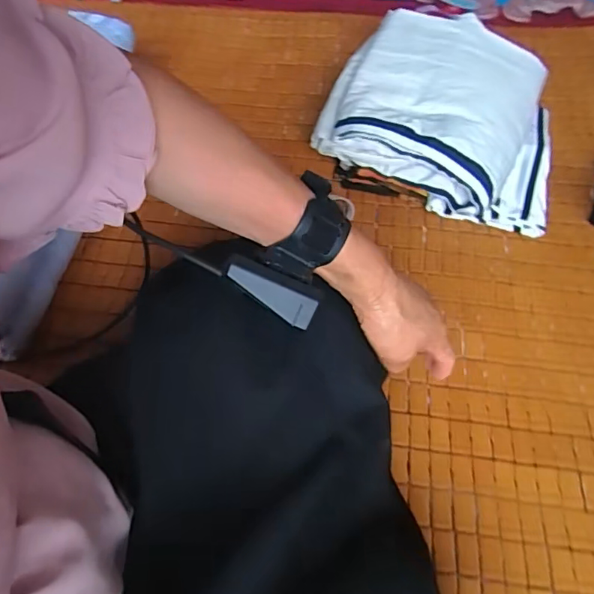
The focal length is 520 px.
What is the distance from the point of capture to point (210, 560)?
332 millimetres

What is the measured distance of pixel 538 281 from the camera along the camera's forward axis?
631mm

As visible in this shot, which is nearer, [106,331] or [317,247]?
[317,247]

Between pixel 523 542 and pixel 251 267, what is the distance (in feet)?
1.189

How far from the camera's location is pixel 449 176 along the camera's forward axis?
61.3cm

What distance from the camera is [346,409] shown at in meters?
0.420

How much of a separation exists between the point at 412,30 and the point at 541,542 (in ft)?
2.077

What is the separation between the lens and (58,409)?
0.381 meters

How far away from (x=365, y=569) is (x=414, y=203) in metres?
0.468

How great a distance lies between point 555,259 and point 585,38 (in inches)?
18.19

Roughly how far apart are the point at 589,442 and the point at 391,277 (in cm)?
31.4

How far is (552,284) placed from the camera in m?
0.630

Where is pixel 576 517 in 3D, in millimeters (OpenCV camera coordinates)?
(257, 203, 495)

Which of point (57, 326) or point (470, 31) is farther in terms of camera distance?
point (470, 31)

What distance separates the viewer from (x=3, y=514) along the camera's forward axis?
21.8 cm

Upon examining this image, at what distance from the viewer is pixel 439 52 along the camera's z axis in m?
0.682

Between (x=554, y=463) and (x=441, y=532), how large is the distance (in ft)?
0.445

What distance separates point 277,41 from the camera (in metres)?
0.862

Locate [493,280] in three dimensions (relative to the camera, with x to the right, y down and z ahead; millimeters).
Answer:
(235, -20, 630)

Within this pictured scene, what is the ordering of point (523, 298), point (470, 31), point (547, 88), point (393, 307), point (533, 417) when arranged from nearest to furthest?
point (393, 307) → point (533, 417) → point (523, 298) → point (470, 31) → point (547, 88)

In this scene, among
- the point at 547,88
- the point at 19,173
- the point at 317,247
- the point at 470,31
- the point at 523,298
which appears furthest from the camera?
the point at 547,88

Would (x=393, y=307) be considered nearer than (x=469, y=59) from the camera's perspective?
Yes

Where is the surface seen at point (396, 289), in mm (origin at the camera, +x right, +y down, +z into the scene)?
(72, -6, 380)
